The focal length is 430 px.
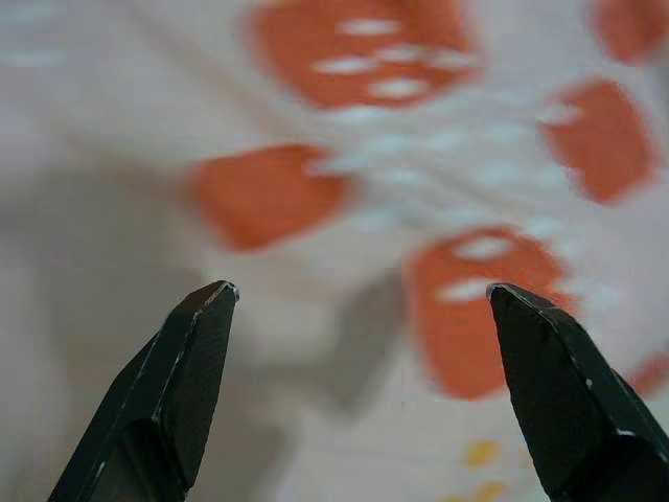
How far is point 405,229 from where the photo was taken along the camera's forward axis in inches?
6.09

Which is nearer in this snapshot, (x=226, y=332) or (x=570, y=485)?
(x=570, y=485)

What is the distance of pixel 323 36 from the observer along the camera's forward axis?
6.27 inches

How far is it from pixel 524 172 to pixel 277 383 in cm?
12.1

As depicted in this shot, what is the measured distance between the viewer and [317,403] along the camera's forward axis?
14.7 cm

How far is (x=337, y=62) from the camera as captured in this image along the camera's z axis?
157 millimetres

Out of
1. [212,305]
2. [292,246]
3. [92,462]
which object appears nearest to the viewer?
[92,462]

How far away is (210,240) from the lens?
13.9cm

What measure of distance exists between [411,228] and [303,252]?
0.040 meters

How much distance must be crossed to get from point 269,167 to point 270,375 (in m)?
0.071

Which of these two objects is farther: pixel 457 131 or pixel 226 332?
pixel 457 131

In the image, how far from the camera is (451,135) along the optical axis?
0.160 meters

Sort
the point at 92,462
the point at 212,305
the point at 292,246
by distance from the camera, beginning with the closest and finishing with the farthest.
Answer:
1. the point at 92,462
2. the point at 212,305
3. the point at 292,246

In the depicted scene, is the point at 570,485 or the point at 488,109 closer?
the point at 570,485

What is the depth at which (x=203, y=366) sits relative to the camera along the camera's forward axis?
0.276 feet

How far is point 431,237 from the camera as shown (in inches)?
6.14

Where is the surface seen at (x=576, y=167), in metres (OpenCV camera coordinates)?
(0.100, -0.035, 0.177)

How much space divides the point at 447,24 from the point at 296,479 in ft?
0.595

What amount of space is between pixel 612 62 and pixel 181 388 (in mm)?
218

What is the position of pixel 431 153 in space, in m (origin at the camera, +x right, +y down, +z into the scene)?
(0.035, -0.036, 0.158)

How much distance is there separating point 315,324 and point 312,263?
21 mm

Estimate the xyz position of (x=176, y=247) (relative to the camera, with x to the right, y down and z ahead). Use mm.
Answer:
(-52, -1, 136)

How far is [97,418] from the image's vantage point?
6.6 centimetres
